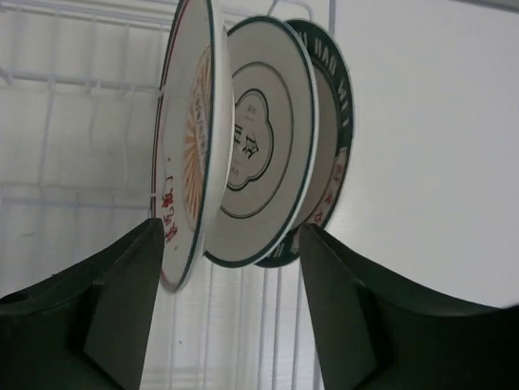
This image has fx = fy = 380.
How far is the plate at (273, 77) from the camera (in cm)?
24.2
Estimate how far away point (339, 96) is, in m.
0.211
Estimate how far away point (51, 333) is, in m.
0.060
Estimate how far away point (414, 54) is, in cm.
42.5
